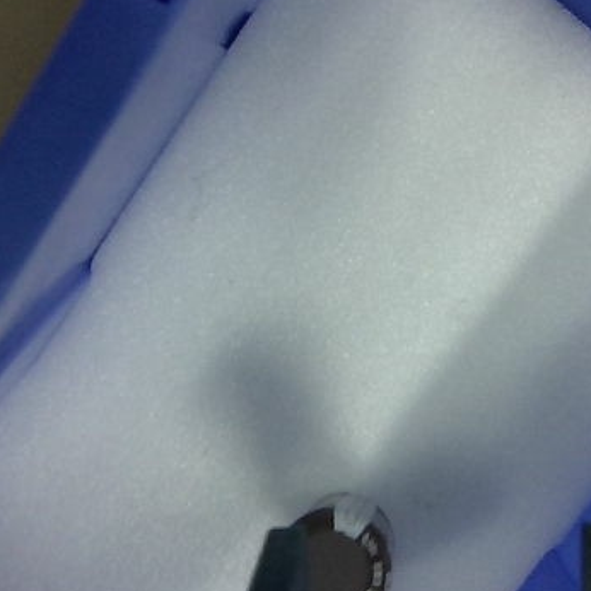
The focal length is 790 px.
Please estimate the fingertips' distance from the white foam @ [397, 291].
About 98 mm

